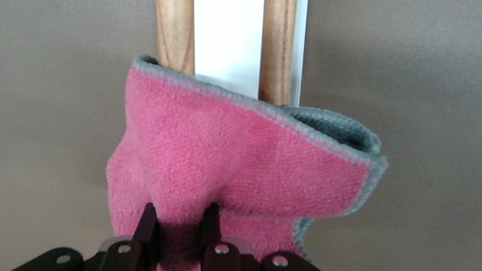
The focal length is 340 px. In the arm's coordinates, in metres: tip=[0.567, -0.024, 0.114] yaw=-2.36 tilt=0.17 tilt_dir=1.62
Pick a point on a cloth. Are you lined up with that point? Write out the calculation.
Cloth: at (203, 143)
Spot straight below the gripper: (181, 236)
Gap right in the picture ≈ 0.013 m
Gap up in the picture ≈ 0.052 m
Picture right, in the arm's axes = (cos(yaw), sin(yaw)) = (cos(-2.36), sin(-2.36)) = (-0.710, -0.704)
Picture up, in the arm's axes = (-sin(yaw), cos(yaw)) = (0.704, -0.710)
Move = gap right · picture right + gap up · picture up = 0.013 · (-0.710, -0.704) + 0.052 · (0.704, -0.710) = (0.027, -0.046) m
Target = tip + move = (0.567, -0.024) + (0.027, -0.046) = (0.594, -0.070) m
Distance to move = √(0.027² + (-0.046)²) = 0.053 m
Lined up (within 0.02 m)? 0.053 ≥ 0.02, so no
